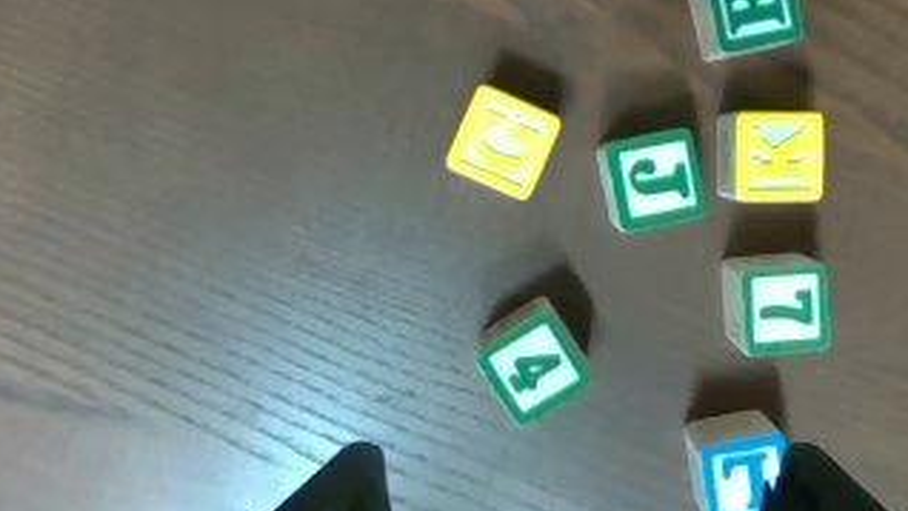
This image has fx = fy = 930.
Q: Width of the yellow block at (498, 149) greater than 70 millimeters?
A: no
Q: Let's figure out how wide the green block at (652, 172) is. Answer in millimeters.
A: 33 millimeters
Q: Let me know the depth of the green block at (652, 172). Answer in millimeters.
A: 310 millimeters
